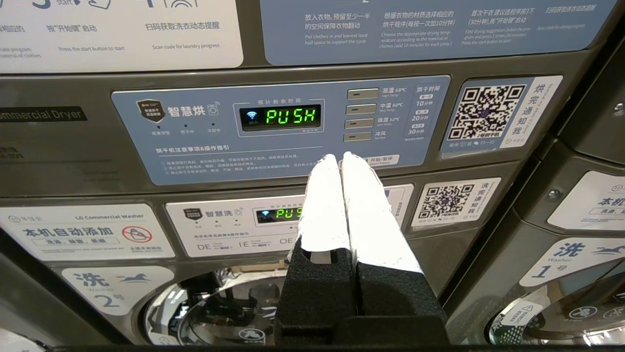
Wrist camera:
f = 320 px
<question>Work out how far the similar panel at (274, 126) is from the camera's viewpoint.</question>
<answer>Its depth is about 286mm.</answer>
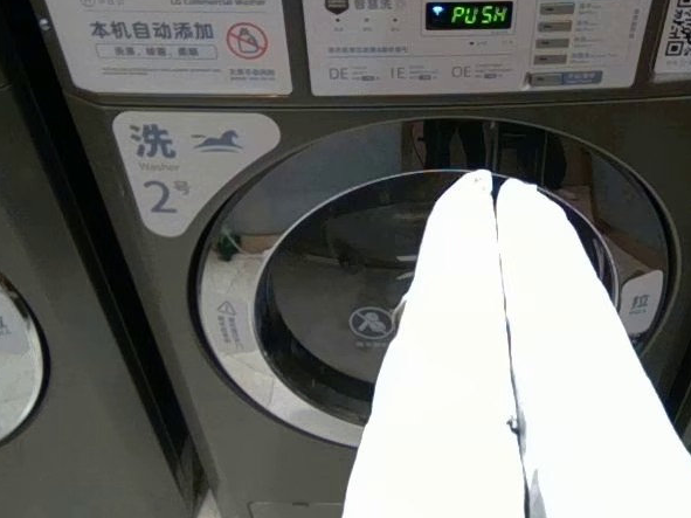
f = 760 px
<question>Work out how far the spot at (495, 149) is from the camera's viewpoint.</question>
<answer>Its depth is about 714mm.</answer>
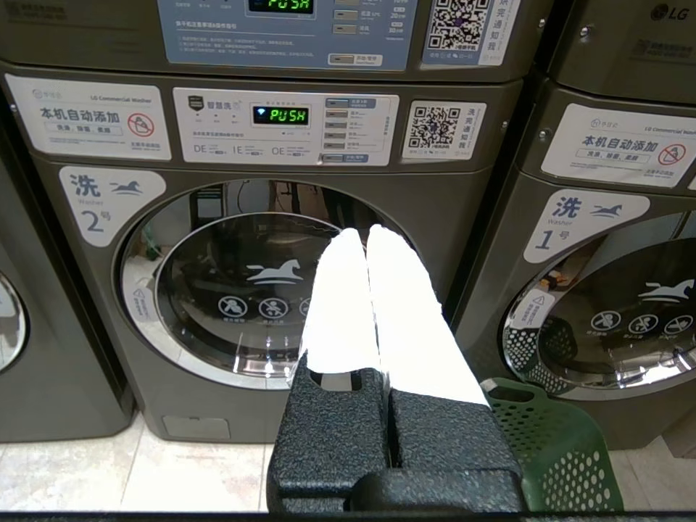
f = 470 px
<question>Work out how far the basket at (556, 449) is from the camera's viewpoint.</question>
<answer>Its depth is about 1145mm.</answer>
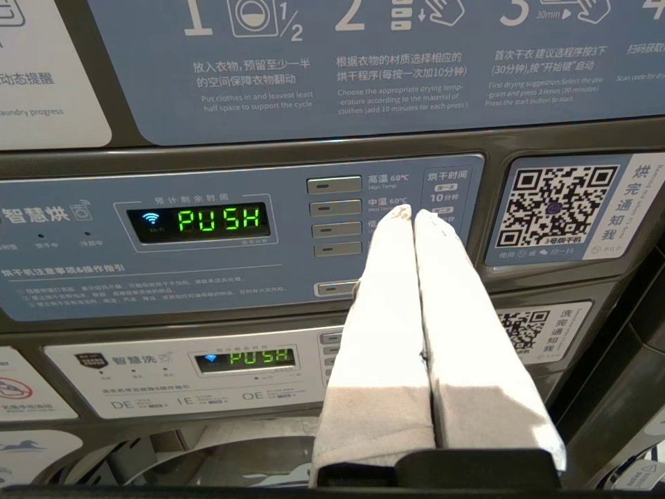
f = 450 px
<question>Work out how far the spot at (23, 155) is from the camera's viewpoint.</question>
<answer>Its depth is about 218mm.</answer>
